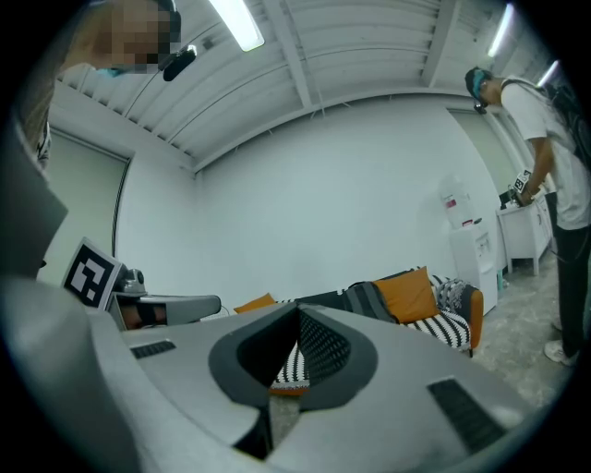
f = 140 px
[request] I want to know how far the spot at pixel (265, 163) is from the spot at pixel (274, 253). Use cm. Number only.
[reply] 85.5
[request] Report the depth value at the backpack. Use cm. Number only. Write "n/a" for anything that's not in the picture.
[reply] 63.7
